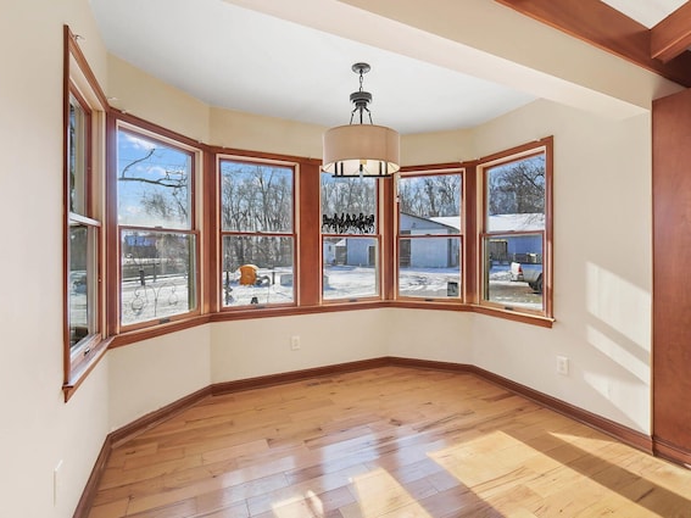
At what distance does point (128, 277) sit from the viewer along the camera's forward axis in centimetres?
274

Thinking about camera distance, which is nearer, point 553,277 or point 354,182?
point 553,277

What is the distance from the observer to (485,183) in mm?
3756

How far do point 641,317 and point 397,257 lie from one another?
7.34 feet

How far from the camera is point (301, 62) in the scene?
8.41ft

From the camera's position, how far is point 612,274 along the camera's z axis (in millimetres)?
2539

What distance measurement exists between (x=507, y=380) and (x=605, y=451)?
109cm

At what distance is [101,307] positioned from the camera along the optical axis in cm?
238

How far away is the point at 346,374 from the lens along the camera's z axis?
12.7 ft

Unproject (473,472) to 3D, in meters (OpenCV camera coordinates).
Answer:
(0.76, 1.26, 2.15)

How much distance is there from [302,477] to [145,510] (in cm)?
80

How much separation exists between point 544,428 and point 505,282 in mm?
1365

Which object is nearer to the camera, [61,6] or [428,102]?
[61,6]

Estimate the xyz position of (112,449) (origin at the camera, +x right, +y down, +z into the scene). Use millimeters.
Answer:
(-1522, 1247, 2480)

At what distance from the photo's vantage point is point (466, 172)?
3824 millimetres

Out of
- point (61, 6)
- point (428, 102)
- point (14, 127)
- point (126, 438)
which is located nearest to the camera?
point (14, 127)

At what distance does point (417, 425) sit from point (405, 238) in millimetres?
1980

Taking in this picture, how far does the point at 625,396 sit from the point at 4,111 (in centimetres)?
353

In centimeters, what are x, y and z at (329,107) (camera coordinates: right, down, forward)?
(-14, -135, 331)

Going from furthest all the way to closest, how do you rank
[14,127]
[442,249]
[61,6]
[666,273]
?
1. [442,249]
2. [666,273]
3. [61,6]
4. [14,127]

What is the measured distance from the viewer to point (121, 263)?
8.73 feet

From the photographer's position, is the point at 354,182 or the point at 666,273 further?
the point at 354,182

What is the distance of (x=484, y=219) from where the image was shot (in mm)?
3776
